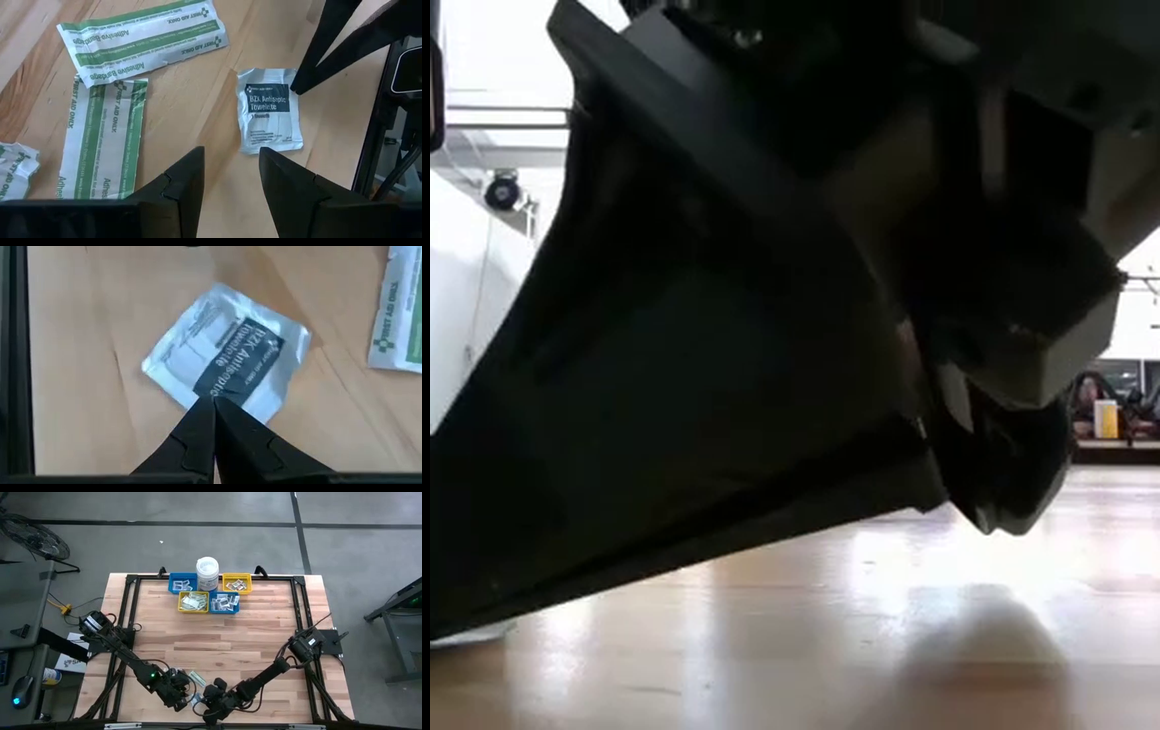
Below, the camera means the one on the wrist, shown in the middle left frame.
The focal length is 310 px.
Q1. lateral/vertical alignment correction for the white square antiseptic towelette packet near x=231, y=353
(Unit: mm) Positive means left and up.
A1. [-6, 16]

